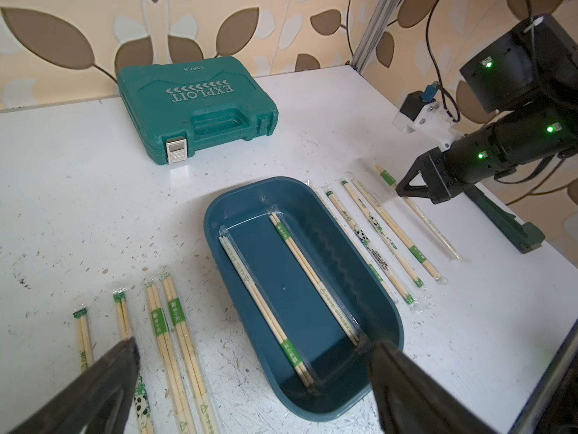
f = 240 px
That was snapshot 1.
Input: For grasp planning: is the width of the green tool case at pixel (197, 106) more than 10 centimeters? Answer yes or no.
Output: Yes.
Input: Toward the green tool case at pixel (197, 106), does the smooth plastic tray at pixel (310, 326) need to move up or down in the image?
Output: Up.
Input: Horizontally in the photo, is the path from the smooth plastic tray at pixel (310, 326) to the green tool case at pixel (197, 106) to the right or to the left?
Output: Left.
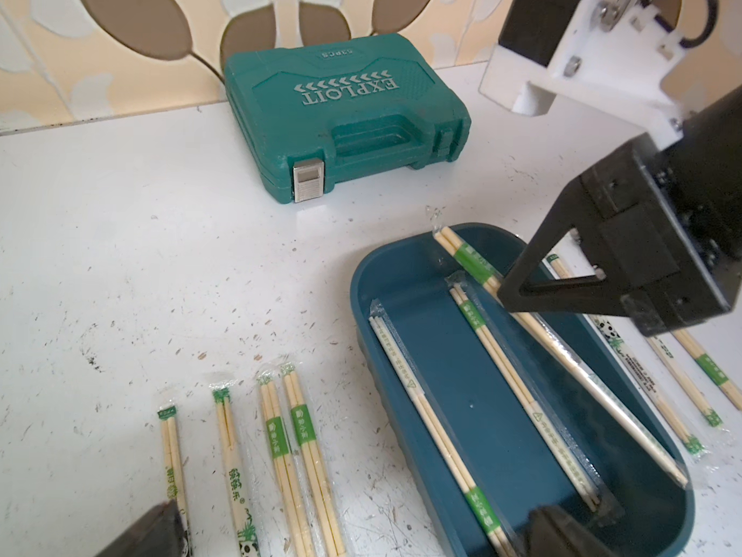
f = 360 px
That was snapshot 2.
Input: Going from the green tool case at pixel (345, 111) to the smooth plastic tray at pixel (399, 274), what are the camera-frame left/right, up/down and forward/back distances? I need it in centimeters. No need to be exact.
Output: Right 5 centimeters, then down 17 centimeters, then back 7 centimeters.
